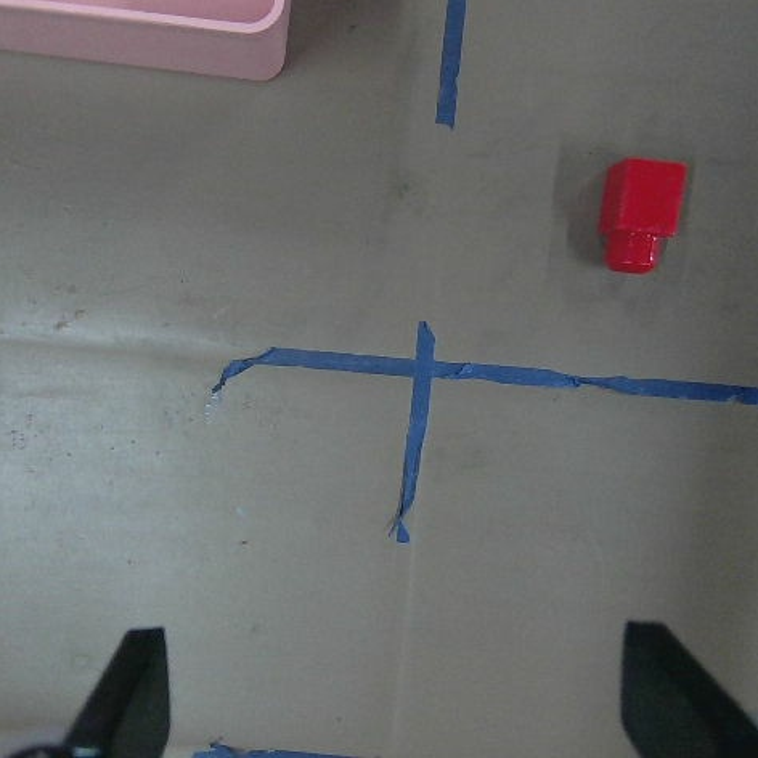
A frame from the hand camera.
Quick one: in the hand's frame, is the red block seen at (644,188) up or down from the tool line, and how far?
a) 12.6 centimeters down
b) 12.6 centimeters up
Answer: b) 12.6 centimeters up
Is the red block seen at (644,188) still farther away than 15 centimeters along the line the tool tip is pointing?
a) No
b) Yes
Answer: b) Yes
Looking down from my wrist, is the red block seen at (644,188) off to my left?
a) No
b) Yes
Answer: a) No
